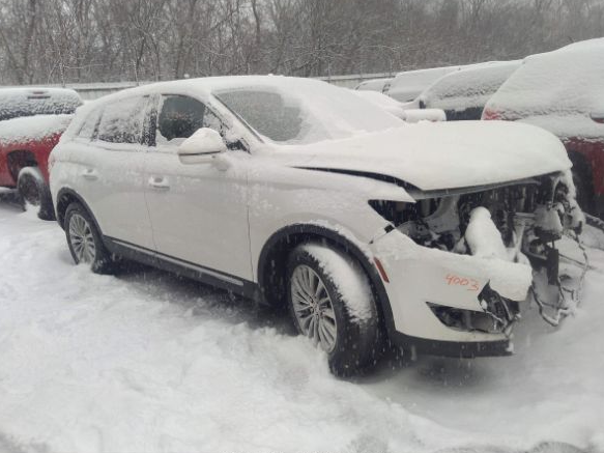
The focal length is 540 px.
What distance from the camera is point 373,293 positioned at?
286 centimetres

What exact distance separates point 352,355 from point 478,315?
68 centimetres

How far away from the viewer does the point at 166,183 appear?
3925 mm

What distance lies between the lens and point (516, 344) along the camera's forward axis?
321 centimetres

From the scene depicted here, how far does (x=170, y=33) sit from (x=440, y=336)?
1967 centimetres

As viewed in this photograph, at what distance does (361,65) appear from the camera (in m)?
24.2

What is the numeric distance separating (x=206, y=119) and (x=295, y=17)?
20352 millimetres

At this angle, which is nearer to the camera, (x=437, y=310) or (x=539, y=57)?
(x=437, y=310)

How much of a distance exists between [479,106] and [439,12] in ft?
79.5

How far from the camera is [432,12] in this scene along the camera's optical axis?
2928 cm

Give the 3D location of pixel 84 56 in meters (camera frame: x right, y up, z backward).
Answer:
(-7.58, 5.92, -18.72)

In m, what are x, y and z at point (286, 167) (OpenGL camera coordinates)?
(-0.09, 0.35, -3.19)

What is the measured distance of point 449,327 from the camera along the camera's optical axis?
2.62 meters

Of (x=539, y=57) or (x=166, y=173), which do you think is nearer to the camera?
(x=166, y=173)

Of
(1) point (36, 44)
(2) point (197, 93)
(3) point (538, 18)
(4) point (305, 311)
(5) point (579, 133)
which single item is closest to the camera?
(4) point (305, 311)

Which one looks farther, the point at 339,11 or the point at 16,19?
the point at 339,11

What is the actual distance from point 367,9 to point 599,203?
21.7m

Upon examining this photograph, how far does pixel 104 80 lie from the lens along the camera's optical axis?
1903 centimetres

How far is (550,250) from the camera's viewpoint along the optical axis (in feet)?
10.7

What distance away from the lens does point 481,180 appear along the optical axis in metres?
2.69

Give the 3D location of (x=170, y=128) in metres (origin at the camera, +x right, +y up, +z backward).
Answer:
(-1.00, 0.75, -4.09)

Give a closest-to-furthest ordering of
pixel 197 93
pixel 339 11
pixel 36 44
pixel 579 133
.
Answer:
pixel 197 93 < pixel 579 133 < pixel 36 44 < pixel 339 11

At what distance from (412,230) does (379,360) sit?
32.1 inches
